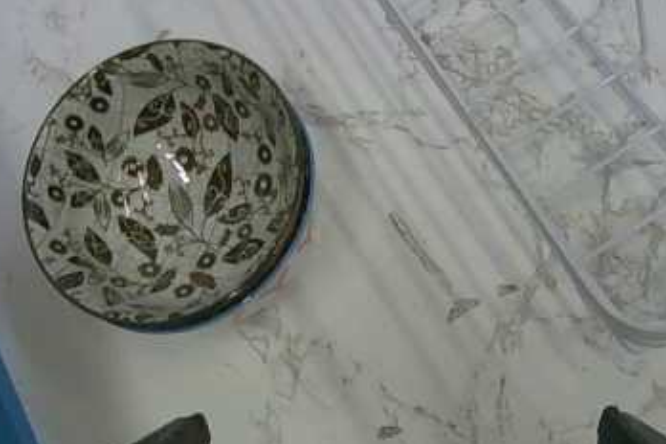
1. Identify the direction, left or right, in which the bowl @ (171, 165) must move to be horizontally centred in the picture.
right
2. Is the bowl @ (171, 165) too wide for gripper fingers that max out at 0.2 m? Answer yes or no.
no
